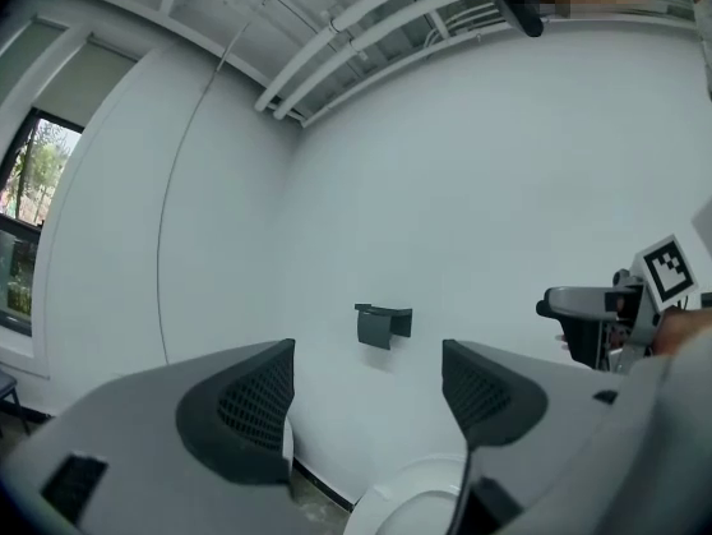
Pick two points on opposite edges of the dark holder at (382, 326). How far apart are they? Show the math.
Actual size ≈ 17.9 cm
Edges: (358, 324), (410, 331)
Size in pixels = √((410 − 358)² + (331 − 324)²) = 52 px
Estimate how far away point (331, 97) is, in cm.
161.1
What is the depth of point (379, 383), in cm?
62.4
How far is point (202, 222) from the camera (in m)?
1.018
